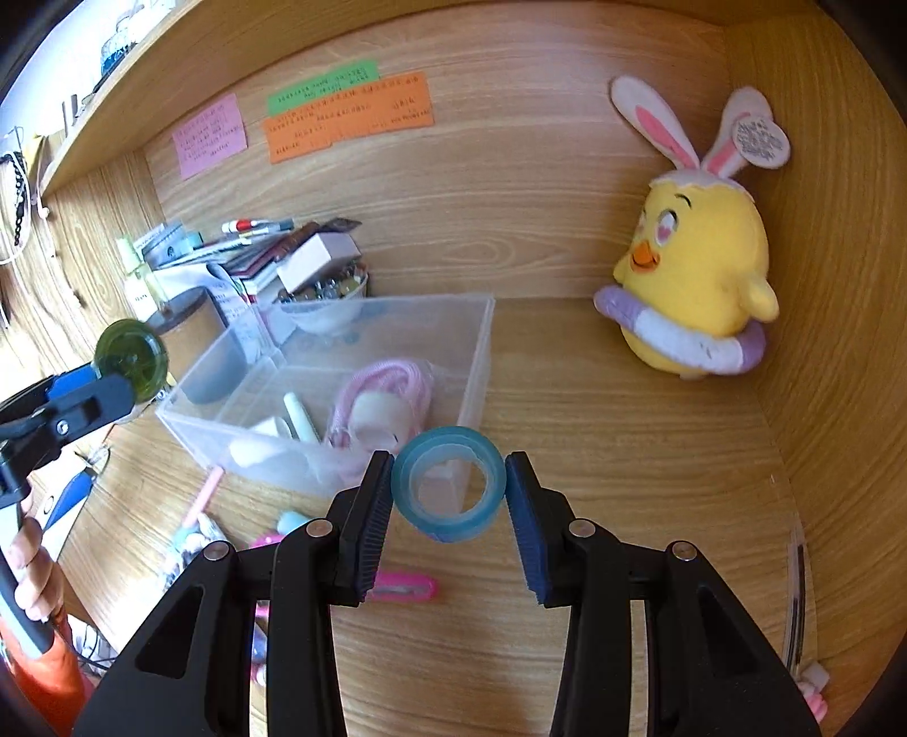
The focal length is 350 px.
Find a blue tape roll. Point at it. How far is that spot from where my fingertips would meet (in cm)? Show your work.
Where the fingertips would meet: pixel (449, 473), depth ≈ 12.9 cm
Blue tape roll: pixel (436, 446), depth ≈ 11.9 cm
Forward = object depth − fingertip depth = 11.9 − 12.9 = -1.0 cm
Right of the fingertips ≈ -0.5 cm
Down from the fingertips ≈ -1.3 cm
Distance = √(forward² + right² + down²) = √((-1.0)² + (-0.5)² + (-1.3)²) = 1.7 cm
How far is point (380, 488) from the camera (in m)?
0.097
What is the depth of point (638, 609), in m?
0.134
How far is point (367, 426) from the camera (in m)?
0.204
